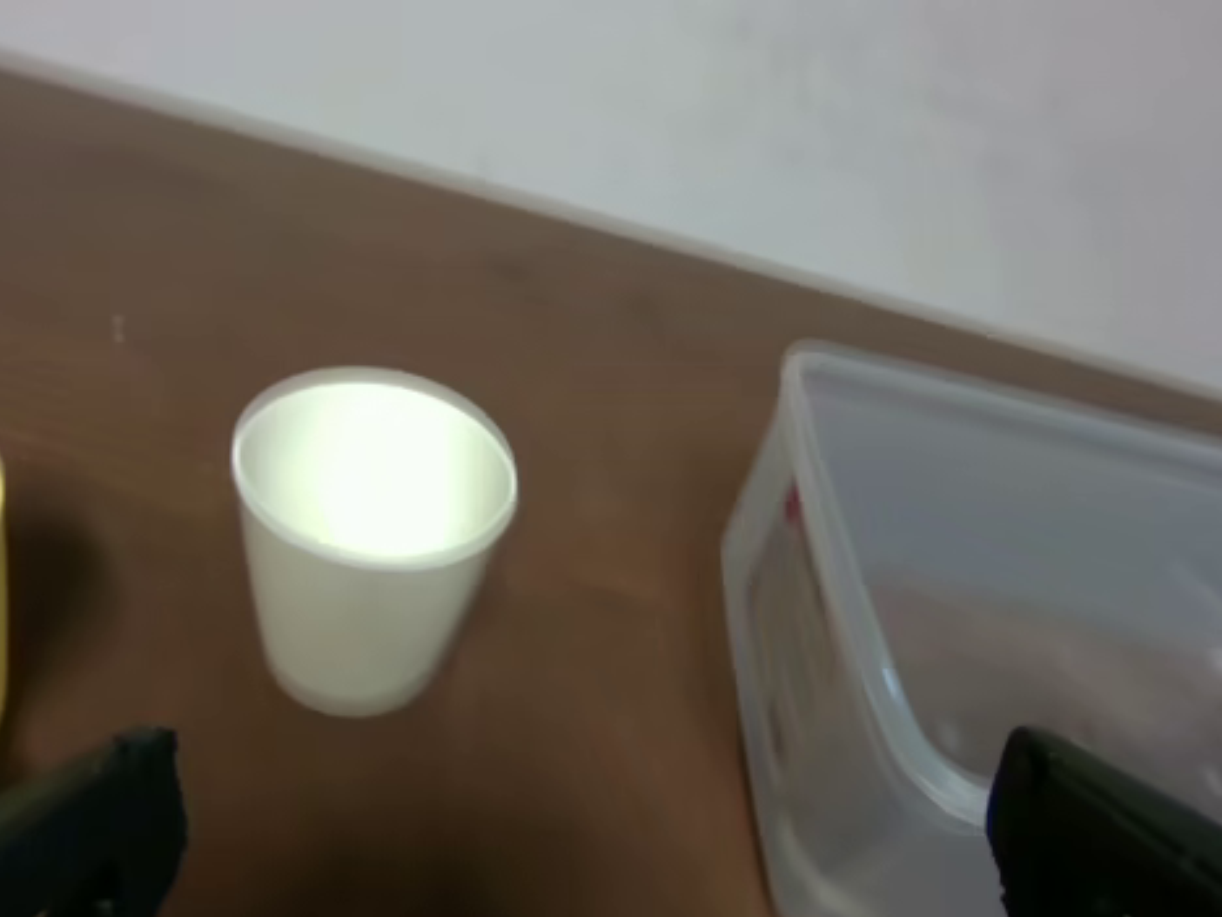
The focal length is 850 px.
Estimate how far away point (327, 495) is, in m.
0.27
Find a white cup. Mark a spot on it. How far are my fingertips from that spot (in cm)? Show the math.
Where the fingertips would meet: at (566, 772), depth ≈ 9.5 cm
White cup: at (374, 468), depth ≈ 27.3 cm
Forward = object depth - fingertip depth = 27.3 - 9.5 = 17.8 cm
Right of the fingertips ≈ -6.4 cm
Down from the fingertips ≈ -3.5 cm
Total distance = sqrt(forward^2 + right^2 + down^2) = sqrt(17.8^2 + (-6.4)^2 + (-3.5)^2) = 19.2 cm
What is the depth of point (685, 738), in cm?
29.4
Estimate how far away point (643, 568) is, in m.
0.35
